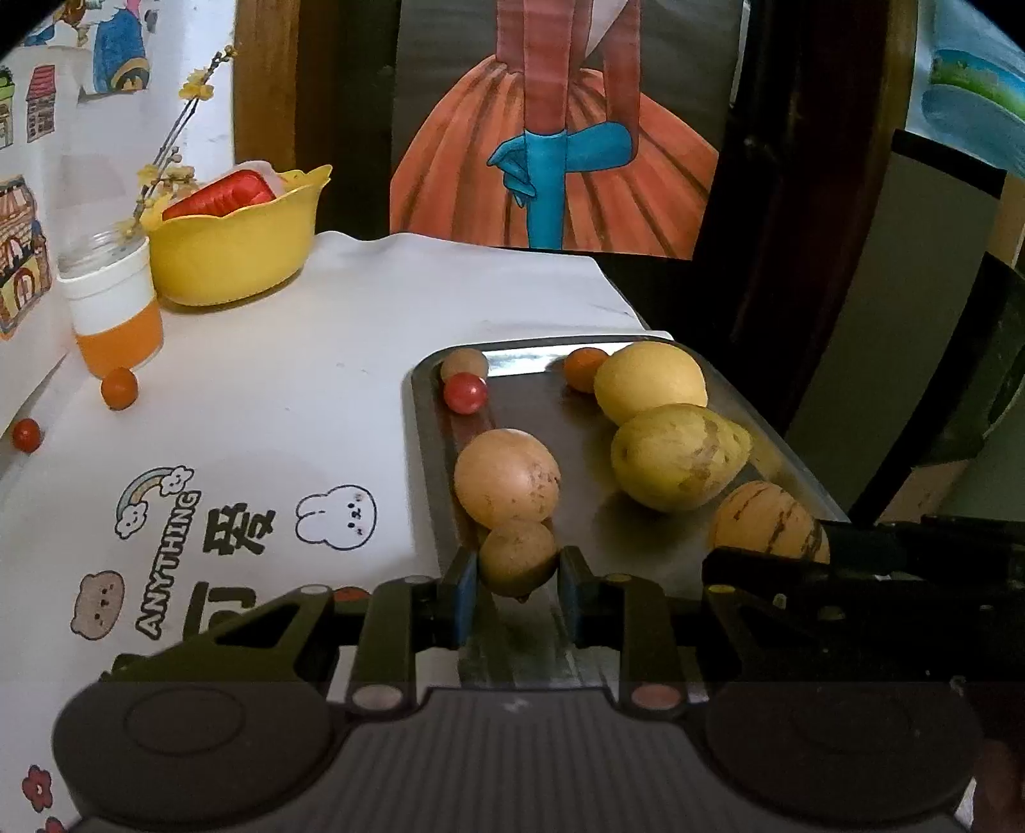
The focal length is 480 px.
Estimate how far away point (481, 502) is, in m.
0.20
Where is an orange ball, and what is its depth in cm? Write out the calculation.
Position in the image: (582, 362)
Edge pixels: (572, 388), (591, 347)
Apparent size = √((591 - 572)² + (388 - 347)²) = 45 px
Physical size ≈ 2.9 cm
Depth = focal length × physical size / apparent size = 480 × 2.9 / 45 = 30.9 cm
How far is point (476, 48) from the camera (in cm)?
54.4
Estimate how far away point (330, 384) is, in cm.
29.2
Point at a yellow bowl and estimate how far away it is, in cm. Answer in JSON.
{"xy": [204, 258], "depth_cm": 30.4}
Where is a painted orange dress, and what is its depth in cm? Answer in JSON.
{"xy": [646, 206], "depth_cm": 79.1}
